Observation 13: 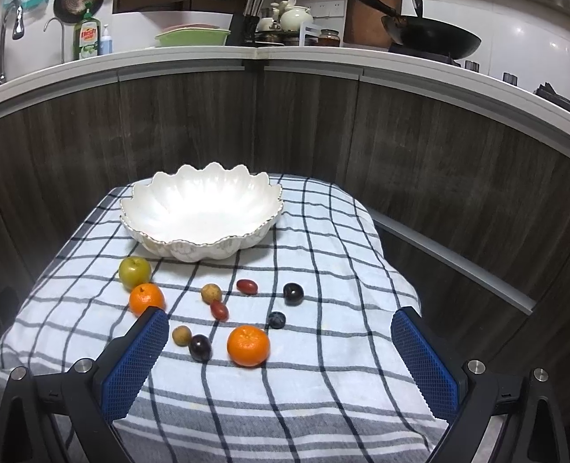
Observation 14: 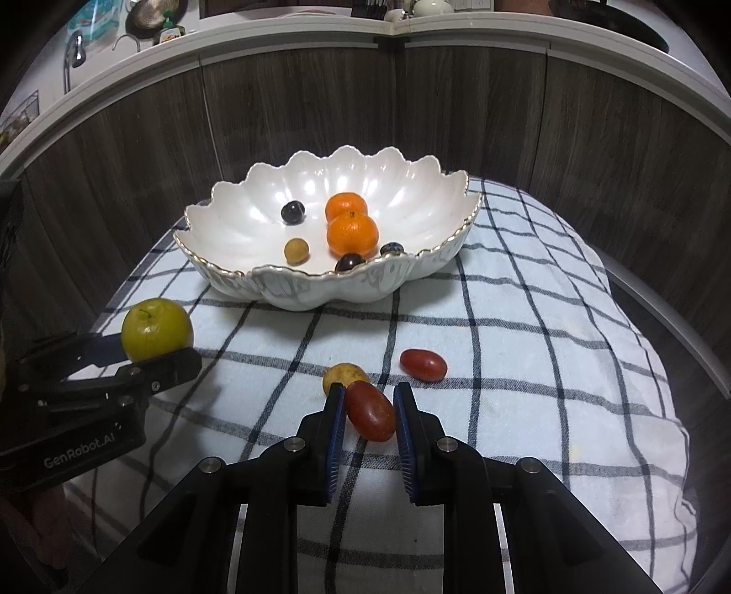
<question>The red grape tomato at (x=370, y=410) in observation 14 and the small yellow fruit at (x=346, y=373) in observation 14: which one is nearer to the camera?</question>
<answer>The red grape tomato</answer>
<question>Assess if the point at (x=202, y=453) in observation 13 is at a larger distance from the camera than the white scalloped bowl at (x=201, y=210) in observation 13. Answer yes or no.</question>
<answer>No</answer>
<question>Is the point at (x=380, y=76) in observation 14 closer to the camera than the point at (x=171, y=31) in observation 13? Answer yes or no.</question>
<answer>Yes</answer>
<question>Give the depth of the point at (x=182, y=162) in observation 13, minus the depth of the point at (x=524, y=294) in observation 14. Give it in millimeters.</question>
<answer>536 mm</answer>
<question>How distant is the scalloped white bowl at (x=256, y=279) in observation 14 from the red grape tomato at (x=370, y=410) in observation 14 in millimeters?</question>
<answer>93 mm</answer>
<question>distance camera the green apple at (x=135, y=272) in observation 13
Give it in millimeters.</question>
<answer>316 mm</answer>
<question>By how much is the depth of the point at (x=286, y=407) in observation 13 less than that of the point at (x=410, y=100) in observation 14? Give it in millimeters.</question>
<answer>295 mm</answer>
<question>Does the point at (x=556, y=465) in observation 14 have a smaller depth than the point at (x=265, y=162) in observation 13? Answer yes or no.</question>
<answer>Yes</answer>
